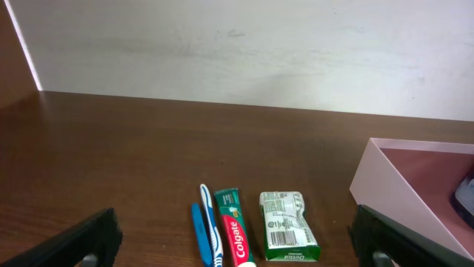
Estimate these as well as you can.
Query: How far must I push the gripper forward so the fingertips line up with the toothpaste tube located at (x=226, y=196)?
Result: 18.7 cm
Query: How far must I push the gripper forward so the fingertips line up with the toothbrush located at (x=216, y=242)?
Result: 11.4 cm
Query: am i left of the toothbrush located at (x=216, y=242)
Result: nope
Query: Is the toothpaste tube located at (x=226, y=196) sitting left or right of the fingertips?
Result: left
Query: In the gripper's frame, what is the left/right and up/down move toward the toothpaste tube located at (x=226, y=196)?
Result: left: 1.6 cm; down: 14.8 cm
